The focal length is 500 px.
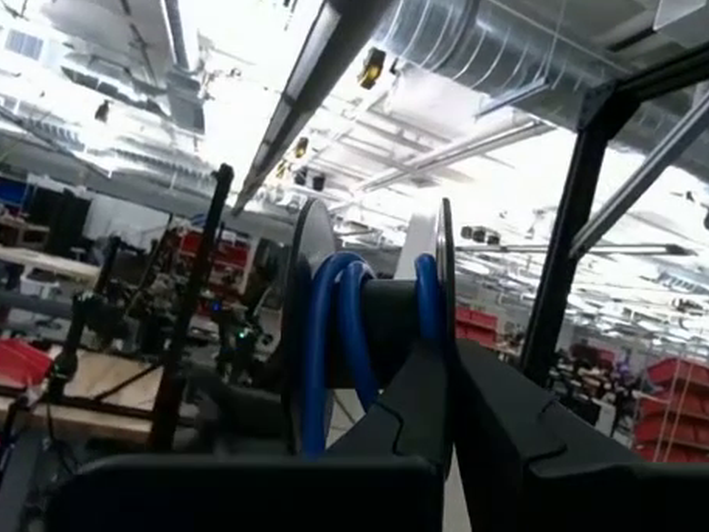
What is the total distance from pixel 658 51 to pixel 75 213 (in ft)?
17.573

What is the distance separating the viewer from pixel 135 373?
2.456m

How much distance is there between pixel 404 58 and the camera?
2.637 m

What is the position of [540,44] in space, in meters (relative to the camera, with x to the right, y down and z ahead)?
(0.969, -1.154, 2.545)

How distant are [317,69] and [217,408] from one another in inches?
84.45

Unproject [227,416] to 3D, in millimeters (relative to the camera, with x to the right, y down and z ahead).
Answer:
(-70, 84, 284)

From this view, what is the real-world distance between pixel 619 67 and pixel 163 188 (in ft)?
14.943

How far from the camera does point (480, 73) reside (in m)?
2.636

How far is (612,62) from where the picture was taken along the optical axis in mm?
2685

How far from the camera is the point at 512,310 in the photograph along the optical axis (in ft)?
17.668

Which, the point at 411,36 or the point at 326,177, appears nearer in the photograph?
the point at 411,36

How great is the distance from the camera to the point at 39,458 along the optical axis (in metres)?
1.898

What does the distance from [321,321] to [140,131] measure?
19.491 ft

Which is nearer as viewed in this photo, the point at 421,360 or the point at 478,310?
the point at 421,360

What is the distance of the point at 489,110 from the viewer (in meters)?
2.954

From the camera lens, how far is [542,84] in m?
2.591

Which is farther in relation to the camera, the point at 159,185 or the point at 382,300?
the point at 159,185
